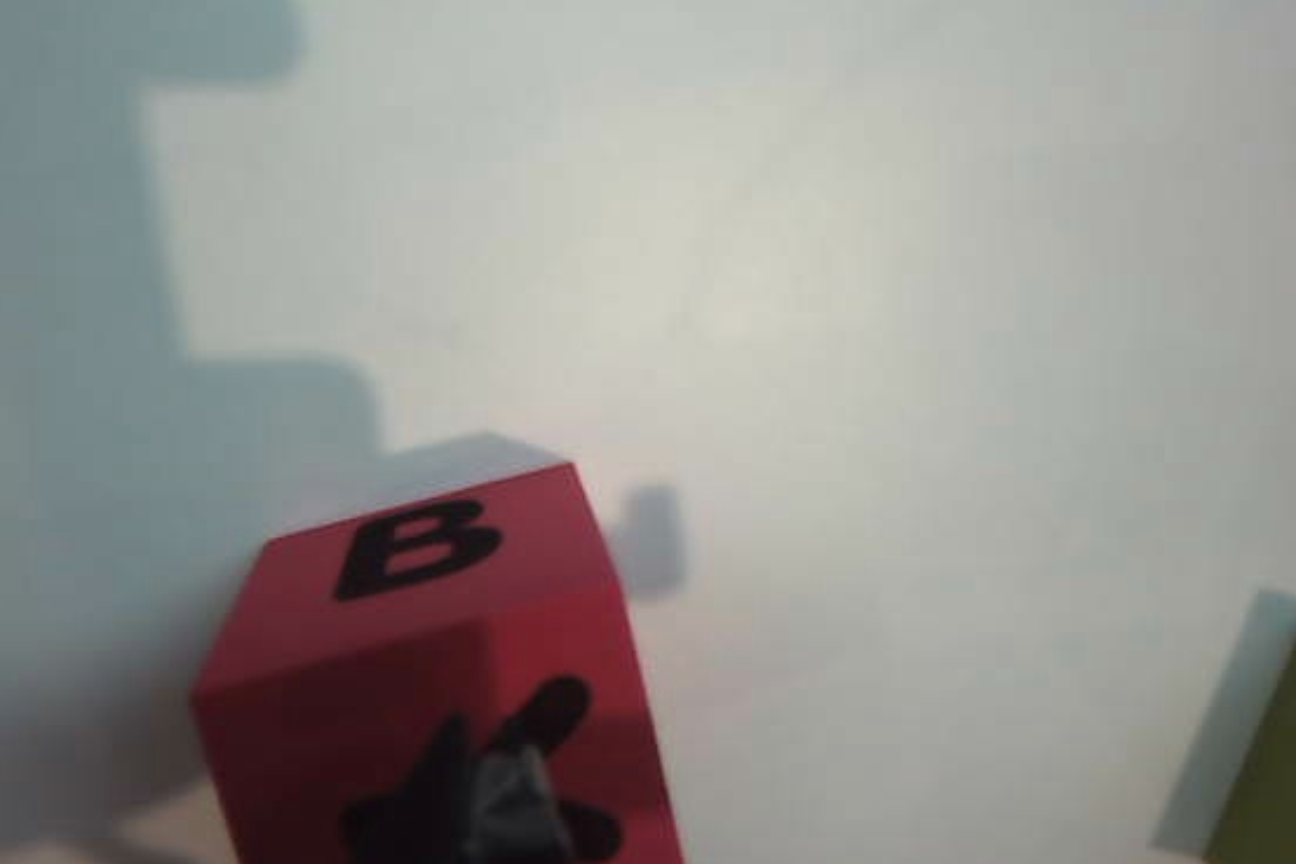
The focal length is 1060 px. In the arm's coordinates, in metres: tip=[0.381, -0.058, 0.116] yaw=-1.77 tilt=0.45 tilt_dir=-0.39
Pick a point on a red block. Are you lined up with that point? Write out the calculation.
Red block: pixel (383, 623)
Where the gripper would land: (480, 643)
Gap right in the image ≈ -0.011 m
Gap up in the image ≈ 0.001 m
Image right, in the arm's axes = (cos(yaw), sin(yaw)) = (cos(-1.77), sin(-1.77)) = (-0.198, -0.980)
Image up, in the arm's axes = (-sin(yaw), cos(yaw)) = (0.980, -0.198)
Move = gap right · image right + gap up · image up = -0.011 · (-0.198, -0.980) + 0.001 · (0.980, -0.198) = (0.003, 0.011) m
Goal = tip + move = (0.381, -0.058) + (0.003, 0.011) = (0.384, -0.047) m
Length of the move = √(0.003² + 0.011²) = 0.011 m
Lined up (within 0.02 m)? 0.011 < 0.02, so yes
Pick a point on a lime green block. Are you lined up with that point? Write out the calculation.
Lime green block: pixel (1264, 834)
Where the gripper would land: (480, 643)
Gap right in the image ≈ 0.138 m
Gap up in the image ≈ -0.053 m
Image right, in the arm's axes = (cos(yaw), sin(yaw)) = (cos(-1.77), sin(-1.77)) = (-0.198, -0.980)
Image up, in the arm's axes = (-sin(yaw), cos(yaw)) = (0.980, -0.198)
Move = gap right · image right + gap up · image up = 0.138 · (-0.198, -0.980) + (-0.053) · (0.980, -0.198) = (-0.079, -0.125) m
Goal = tip + move = (0.381, -0.058) + (-0.079, -0.125) = (0.302, -0.183) m
Length of the move = √((-0.079)² + (-0.125)²) = 0.148 m
Lined up (within 0.02 m)? 0.148 ≥ 0.02, so no
